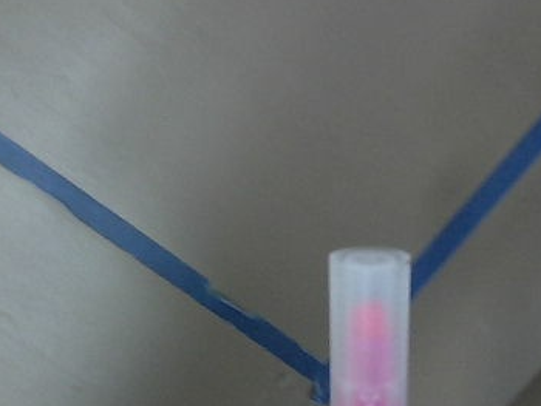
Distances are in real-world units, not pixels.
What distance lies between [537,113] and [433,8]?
54 mm

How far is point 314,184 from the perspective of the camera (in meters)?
0.273

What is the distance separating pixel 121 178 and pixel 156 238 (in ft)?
0.086

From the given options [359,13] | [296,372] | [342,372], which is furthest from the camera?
[296,372]

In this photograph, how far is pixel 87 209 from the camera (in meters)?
0.278

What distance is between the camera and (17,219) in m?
0.280

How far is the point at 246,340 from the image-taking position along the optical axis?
0.936 feet

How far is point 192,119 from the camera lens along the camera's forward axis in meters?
0.271

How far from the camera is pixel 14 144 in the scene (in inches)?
10.82

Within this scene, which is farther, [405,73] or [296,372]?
[296,372]

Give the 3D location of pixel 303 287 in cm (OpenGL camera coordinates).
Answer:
(1.3, -3.3, -28.0)

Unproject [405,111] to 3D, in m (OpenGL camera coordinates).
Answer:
(0.050, 0.034, -0.266)

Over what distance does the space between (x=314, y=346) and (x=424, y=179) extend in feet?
0.260

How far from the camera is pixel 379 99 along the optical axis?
26.6cm

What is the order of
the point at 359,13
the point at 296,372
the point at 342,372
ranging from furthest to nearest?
1. the point at 296,372
2. the point at 359,13
3. the point at 342,372

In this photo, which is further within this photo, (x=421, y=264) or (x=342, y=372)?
(x=421, y=264)

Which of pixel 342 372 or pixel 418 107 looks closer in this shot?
pixel 342 372

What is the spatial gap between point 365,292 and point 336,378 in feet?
0.067

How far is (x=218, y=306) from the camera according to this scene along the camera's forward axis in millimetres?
284

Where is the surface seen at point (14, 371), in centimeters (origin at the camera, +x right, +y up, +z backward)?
(-10.3, -6.8, -29.2)

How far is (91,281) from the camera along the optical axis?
284mm

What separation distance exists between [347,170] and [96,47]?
10.1cm

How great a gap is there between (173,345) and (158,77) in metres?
0.104
